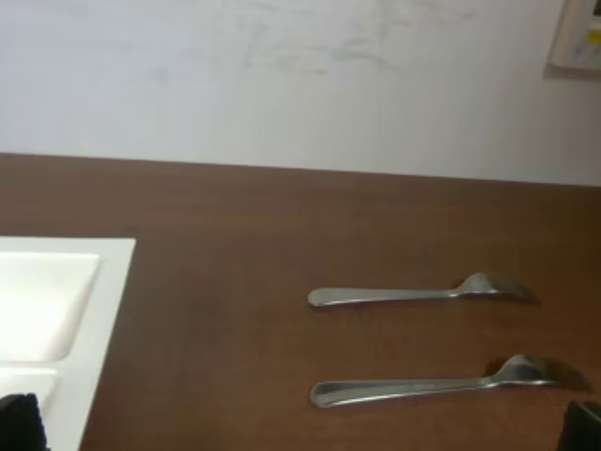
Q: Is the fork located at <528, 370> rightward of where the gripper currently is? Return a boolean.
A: true
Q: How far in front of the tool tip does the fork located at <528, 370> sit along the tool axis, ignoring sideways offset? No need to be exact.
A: Ignoring sideways offset, the fork located at <528, 370> is ahead of the fingertips along the gripper's axis by 22 cm.
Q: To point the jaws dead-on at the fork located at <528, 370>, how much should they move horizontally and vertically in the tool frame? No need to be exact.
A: The alignment correction needed for the fork located at <528, 370> in the gripper's frame is 15 cm right and 17 cm down.
